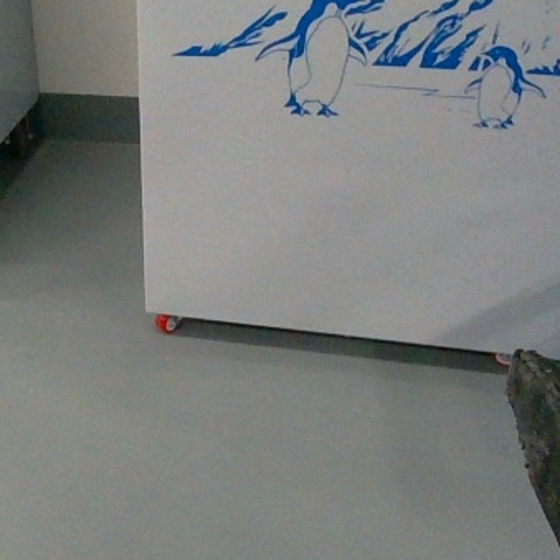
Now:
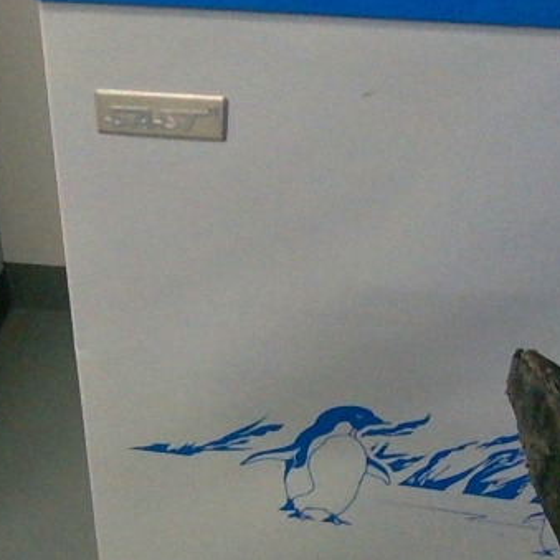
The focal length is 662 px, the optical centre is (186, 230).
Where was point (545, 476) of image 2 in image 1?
on the gripper
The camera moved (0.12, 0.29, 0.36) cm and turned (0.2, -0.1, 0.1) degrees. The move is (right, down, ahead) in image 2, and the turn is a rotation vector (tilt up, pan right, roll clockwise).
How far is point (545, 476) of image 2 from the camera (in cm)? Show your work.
Match in image 1: it moves with the camera, so can't triangulate
Depth ~ 9.1 cm
